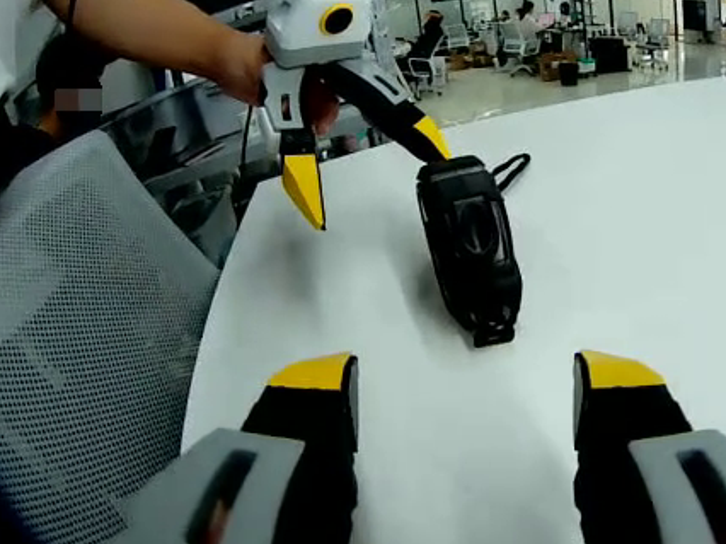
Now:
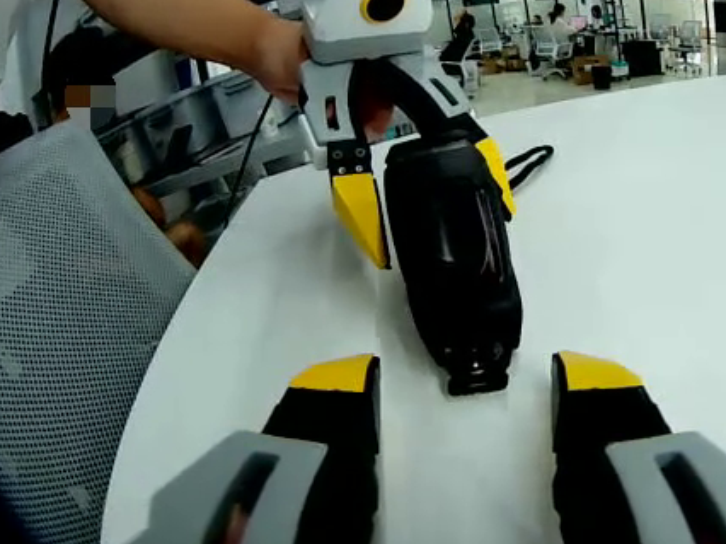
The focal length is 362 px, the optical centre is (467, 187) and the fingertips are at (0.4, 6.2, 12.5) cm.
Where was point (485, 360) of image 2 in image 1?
[498, 319]
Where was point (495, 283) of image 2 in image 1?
[502, 265]
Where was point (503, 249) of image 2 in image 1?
[509, 243]
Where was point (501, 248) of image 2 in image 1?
[508, 241]
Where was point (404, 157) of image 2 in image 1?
[437, 178]
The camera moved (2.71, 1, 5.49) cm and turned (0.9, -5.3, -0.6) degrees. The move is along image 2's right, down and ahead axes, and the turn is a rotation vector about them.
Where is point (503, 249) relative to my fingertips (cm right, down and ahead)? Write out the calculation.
In image 1: (509, 243)
Lens distortion: small
Without the rotation = (509, 243) rotated by (-0.9, 5.3, 0.6) degrees = (543, 250)
Parallax in x = 543 − 503 = 40 px
Pixels from centre = 543 − 467 = 76 px
Depth = (focal length × move right − pixels from centre × move ahead) ÷ parallax = (362 × 2.71 − 76 × 5.49) ÷ 40 = (981.02 − 417.24) ÷ 40 = 563.78 ÷ 40 = 14.1 cm
Right of the camera = (x − centre x) × depth ÷ focal length = (503 − 467) × 14.1 ÷ 362 = 1.4 cm
Down from the camera = (y − centre y) × depth ÷ focal length = (249 − 187) × 14.1 ÷ 362 = 2.4 cm
From the fingertips = (right, down, depth) − fingertips = (1.4, 2.4, 14.1) − (0.4, 6.2, 12.5) = (1.0, -3.8, 1.6) cm
If I closed now, would that point be between the fingertips? no
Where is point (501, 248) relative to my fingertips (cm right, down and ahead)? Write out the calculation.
In image 1: (508, 241)
Lens distortion: small
Without the rotation = (508, 241) rotated by (-0.9, 5.3, 0.6) degrees = (542, 248)
Parallax in x = 542 − 501 = 41 px
Pixels from centre = 542 − 467 = 75 px
Depth = (focal length × move right − pixels from centre × move ahead) ÷ parallax = (362 × 2.71 − 75 × 5.49) ÷ 41 = (981.02 − 411.75) ÷ 41 = 569.27 ÷ 41 = 13.9 cm
Right of the camera = (x − centre x) × depth ÷ focal length = (501 − 467) × 13.9 ÷ 362 = 1.3 cm
Down from the camera = (y − centre y) × depth ÷ focal length = (248 − 187) × 13.9 ÷ 362 = 2.3 cm
From the fingertips = (right, down, depth) − fingertips = (1.3, 2.3, 13.9) − (0.4, 6.2, 12.5) = (0.9, -3.9, 1.4) cm
If I closed now, would that point be between the fingertips? no
